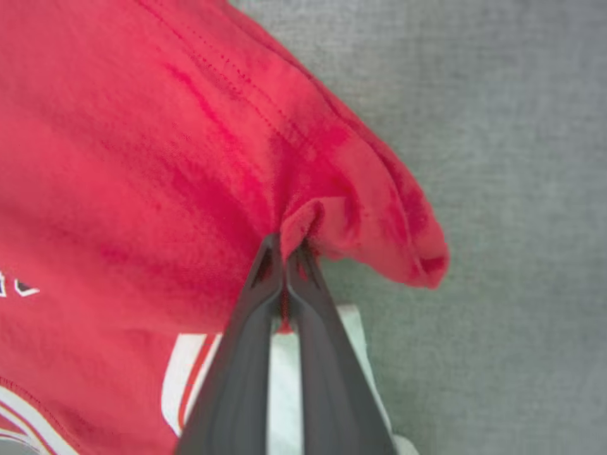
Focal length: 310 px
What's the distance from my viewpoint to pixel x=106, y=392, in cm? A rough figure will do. 14 cm
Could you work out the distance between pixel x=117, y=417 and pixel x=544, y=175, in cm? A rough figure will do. 22 cm
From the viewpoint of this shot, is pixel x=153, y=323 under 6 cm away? nope
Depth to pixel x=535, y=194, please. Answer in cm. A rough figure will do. 12 cm
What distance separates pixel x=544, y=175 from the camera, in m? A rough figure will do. 0.11 m
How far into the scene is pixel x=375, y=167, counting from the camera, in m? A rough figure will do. 0.10 m
